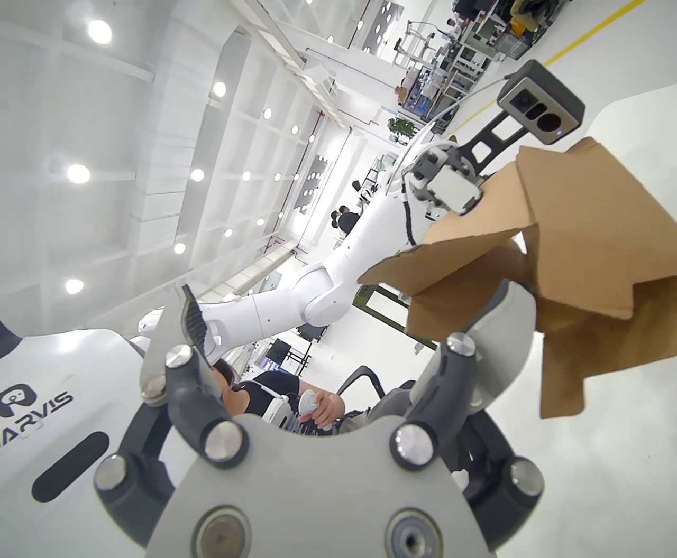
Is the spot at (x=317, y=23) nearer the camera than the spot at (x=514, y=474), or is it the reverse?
spot at (x=514, y=474)
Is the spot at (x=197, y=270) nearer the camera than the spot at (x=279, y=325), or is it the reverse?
spot at (x=279, y=325)
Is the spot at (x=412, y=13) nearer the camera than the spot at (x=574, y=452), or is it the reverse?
spot at (x=574, y=452)
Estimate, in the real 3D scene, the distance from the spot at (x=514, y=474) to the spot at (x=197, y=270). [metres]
6.27
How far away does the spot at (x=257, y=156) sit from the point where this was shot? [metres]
5.61
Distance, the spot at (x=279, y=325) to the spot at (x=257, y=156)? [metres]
5.97
